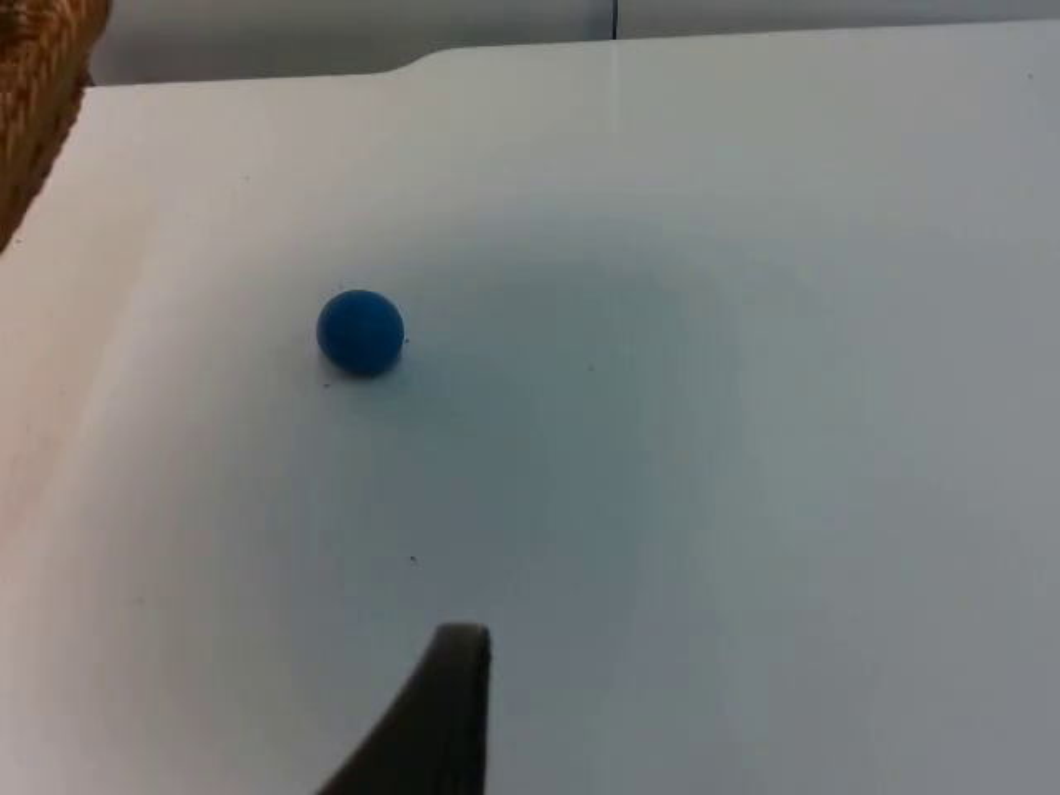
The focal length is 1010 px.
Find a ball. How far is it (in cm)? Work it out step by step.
Location: (360, 332)
Edges: (361, 290), (361, 378)
Apparent size = 378 - 290 = 88 px
Actual size ≈ 4.4 cm
Depth = focal length × actual size / apparent size = 1010 × 4.4 / 88 = 50.5 cm
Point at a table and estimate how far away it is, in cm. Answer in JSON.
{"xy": [746, 416], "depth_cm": 48.8}
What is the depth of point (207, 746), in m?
0.39
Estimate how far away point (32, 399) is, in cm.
50.9
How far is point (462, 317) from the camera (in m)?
0.54
